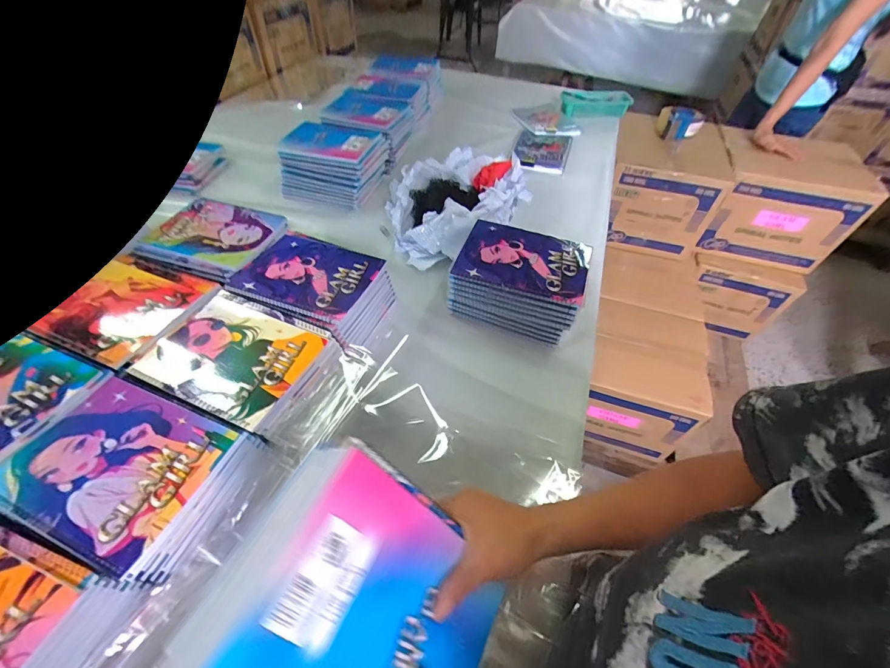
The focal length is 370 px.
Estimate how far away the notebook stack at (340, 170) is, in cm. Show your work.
Edges: (279, 157), (389, 157)
True span: about 26.3 cm
Span in the image = 389 - 279 = 110 px
Depth = focal length * true span / span in the image = 370 * 26.3 / 110 = 88.5 cm
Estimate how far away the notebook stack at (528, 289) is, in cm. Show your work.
Edges: (451, 266), (583, 299)
True span: about 22.6 cm
Span in the image = sqrt((583 - 451)^2 + (299 - 266)^2) = 136 px
Depth = focal length * true span / span in the image = 370 * 22.6 / 136 = 61.5 cm
